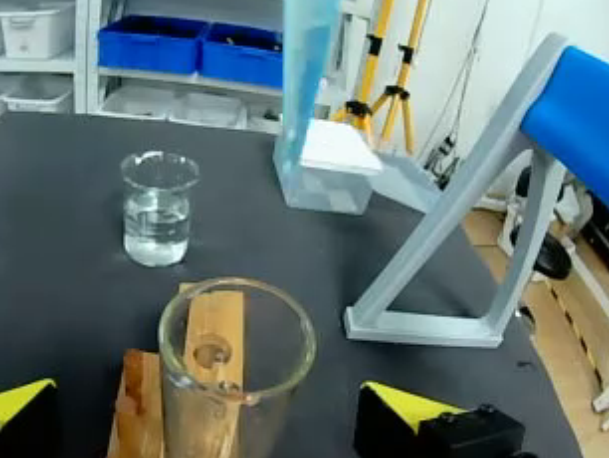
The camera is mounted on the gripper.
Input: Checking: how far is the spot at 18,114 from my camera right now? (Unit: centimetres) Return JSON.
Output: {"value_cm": 53.7}
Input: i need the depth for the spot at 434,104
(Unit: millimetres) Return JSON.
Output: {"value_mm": 2378}
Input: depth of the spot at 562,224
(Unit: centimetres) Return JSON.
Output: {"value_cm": 195.9}
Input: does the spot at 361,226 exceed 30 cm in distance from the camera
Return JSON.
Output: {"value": true}
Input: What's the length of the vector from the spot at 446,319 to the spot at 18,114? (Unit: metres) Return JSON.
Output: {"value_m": 0.660}
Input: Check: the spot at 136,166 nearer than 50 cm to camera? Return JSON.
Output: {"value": true}
